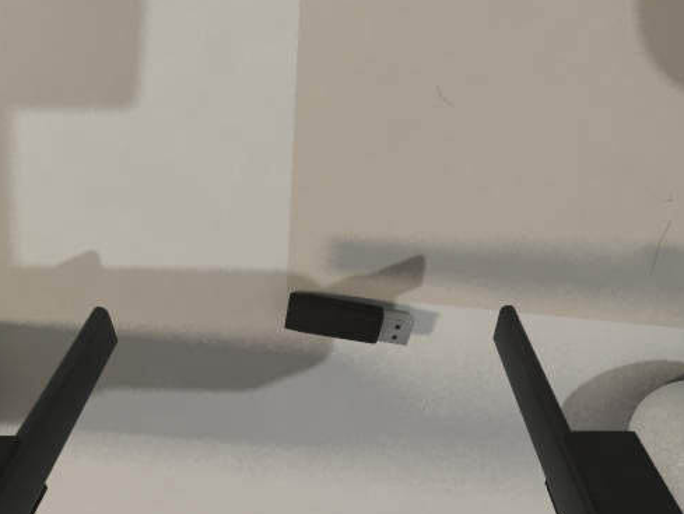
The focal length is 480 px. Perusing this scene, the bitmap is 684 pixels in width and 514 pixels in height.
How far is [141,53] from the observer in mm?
134

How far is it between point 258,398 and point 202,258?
0.07 meters

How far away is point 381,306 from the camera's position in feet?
0.60

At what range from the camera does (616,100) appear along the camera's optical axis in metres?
0.14

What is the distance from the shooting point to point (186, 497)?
10.27 inches

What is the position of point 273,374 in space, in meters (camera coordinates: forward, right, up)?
(0.207, -0.029, -0.050)

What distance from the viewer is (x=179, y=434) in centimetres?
23.1

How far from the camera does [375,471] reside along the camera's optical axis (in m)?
0.24

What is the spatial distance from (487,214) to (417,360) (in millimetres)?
71

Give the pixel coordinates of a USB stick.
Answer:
[347, 320]

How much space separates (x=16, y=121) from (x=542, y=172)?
0.542 ft

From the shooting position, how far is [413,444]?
230 millimetres

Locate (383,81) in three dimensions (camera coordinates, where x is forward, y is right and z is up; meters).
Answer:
(0.137, 0.012, 0.051)

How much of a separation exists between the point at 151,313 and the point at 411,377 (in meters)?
0.11

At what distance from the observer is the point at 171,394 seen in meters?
0.22
